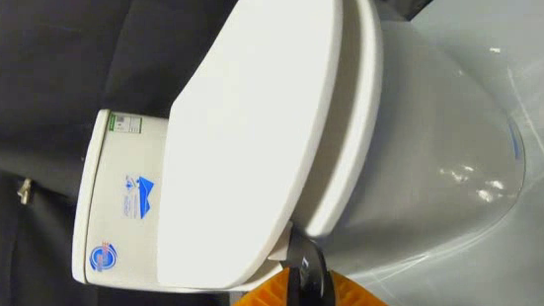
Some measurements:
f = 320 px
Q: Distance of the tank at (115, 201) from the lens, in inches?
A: 19.8
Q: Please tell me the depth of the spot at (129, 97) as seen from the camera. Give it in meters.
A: 0.878
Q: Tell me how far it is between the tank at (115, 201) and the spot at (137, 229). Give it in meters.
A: 0.067
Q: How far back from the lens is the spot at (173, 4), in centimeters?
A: 60.2
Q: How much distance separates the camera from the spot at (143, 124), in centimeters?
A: 60.9
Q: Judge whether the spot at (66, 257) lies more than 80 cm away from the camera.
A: yes
